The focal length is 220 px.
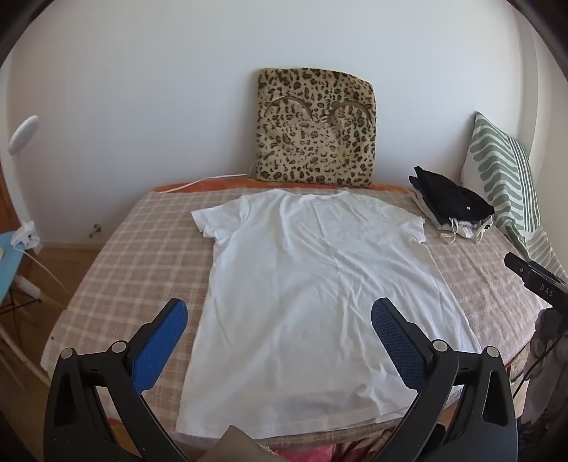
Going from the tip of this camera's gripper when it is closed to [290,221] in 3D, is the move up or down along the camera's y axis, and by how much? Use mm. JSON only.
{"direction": "up", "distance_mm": 62}

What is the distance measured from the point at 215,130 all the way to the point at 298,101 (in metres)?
0.267

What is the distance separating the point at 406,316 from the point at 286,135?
0.536 m

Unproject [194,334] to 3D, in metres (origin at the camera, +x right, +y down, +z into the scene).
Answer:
(-0.110, 0.129, 0.247)

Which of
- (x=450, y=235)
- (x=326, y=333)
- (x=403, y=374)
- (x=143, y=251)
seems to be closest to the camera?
(x=403, y=374)

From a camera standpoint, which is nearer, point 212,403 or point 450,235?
point 212,403

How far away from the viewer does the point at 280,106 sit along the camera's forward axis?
1.775 feet

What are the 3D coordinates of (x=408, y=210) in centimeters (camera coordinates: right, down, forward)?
(35.5, -6.7, 51.9)

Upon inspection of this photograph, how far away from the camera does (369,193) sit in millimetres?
589

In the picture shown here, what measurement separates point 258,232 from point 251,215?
0.063 metres

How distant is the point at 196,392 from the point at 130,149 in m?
0.780

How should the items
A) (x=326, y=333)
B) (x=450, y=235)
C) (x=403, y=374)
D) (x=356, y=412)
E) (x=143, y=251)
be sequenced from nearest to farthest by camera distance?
1. (x=403, y=374)
2. (x=356, y=412)
3. (x=326, y=333)
4. (x=143, y=251)
5. (x=450, y=235)

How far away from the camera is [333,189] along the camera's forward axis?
1.918 feet

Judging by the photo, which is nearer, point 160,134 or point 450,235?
point 450,235

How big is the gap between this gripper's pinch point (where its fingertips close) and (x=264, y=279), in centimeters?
19.5

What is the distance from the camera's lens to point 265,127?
56.5 centimetres

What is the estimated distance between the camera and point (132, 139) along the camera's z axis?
586mm

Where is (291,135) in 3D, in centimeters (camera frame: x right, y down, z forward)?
(3.5, -28.5, 57.5)

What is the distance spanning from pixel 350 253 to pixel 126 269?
16.33 inches

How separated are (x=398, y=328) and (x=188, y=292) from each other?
11.72 inches

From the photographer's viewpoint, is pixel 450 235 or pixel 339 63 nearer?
pixel 450 235

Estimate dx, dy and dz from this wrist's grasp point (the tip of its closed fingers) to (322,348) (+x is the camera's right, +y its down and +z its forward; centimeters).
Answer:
(5.3, 10.2, 10.3)

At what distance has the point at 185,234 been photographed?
16.43 inches

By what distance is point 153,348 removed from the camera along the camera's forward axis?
0.068 m

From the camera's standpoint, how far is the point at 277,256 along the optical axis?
1.182ft

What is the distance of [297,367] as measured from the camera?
215mm

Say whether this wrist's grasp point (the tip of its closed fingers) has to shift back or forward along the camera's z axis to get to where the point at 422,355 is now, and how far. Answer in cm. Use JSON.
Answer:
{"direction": "back", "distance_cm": 7.5}
